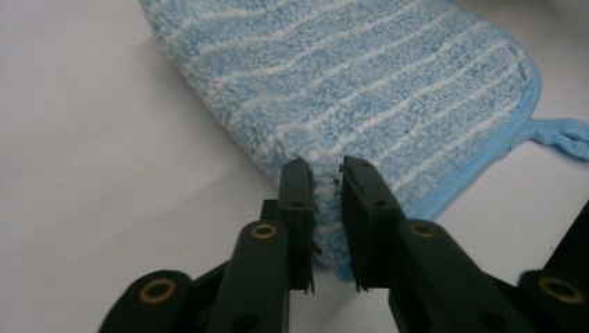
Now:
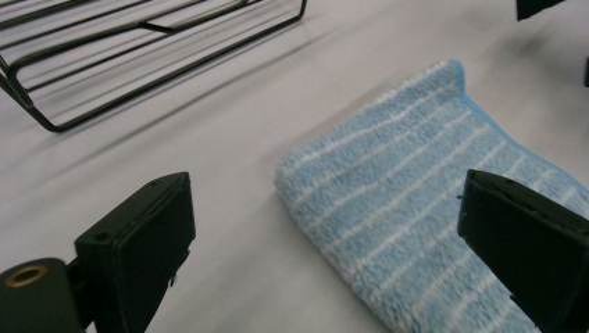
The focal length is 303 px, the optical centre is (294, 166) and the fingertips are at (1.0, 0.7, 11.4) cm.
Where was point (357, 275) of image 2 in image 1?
[217, 96]
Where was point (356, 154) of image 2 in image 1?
out of view
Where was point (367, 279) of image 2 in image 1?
[226, 98]
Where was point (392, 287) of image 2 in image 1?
[256, 108]
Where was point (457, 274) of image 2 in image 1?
[339, 113]
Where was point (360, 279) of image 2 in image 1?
[219, 100]
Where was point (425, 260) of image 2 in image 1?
[306, 98]
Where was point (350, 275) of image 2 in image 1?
[210, 97]
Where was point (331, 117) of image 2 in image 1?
out of view
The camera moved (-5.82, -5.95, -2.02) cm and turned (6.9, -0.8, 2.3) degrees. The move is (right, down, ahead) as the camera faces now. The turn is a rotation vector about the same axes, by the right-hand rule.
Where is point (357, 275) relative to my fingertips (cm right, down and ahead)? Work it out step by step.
Same point in image 1: (217, 96)
Lens distortion: small
With the camera's turn undone = (217, 96) rotated by (-6.9, 0.8, -2.3) degrees = (221, 137)
Disparity in y = 137 - 275 = -138 px
Pixels from centre = 137 - 166 = -29 px
Depth = (focal length * move down - pixels from centre * move ahead) / disparity = (303 * (-5.95) - (-29) * (-2.02)) / (-138) = (-1802.85 - 58.58) / (-138) = -1861.43 / (-138) = 13.5 cm
Right of the camera = (x - centre x) * depth / focal length = (357 - 294) * 13.5 / 303 = 2.8 cm
Down from the camera = (y - centre y) * depth / focal length = (275 - 166) * 13.5 / 303 = 4.9 cm
Offset = (right, down, depth) - fingertips = (2.8, 4.9, 13.5) - (1.0, 0.7, 11.4) = (1.8, 4.2, 2.1) cm
Between the fingers? no
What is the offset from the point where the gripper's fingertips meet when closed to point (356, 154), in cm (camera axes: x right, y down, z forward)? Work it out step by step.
Same point in image 1: out of view, so can't triangulate
Depth by eye ≈ 16.3 cm
Right of the camera = (x - centre x) * depth / focal length = (356 - 294) * 16.3 / 303 = 3.3 cm
Down from the camera = (y - centre y) * depth / focal length = (154 - 166) * 16.3 / 303 = -0.6 cm
Offset = (right, down, depth) - fingertips = (3.3, -0.6, 16.3) - (1.0, 0.7, 11.4) = (2.3, -1.3, 4.9) cm
Between the fingers? no
